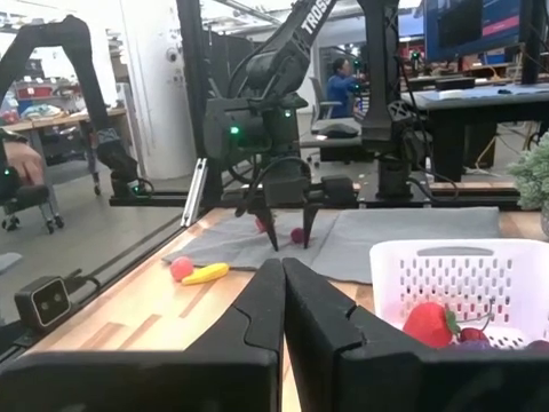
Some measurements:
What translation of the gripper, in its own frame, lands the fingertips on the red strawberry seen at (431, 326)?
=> 148 mm to the right, then 150 mm down, then 165 mm forward.
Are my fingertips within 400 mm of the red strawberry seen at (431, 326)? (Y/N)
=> Y.
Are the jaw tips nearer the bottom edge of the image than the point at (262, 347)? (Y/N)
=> N.
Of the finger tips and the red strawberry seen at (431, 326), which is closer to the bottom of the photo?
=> The red strawberry seen at (431, 326).
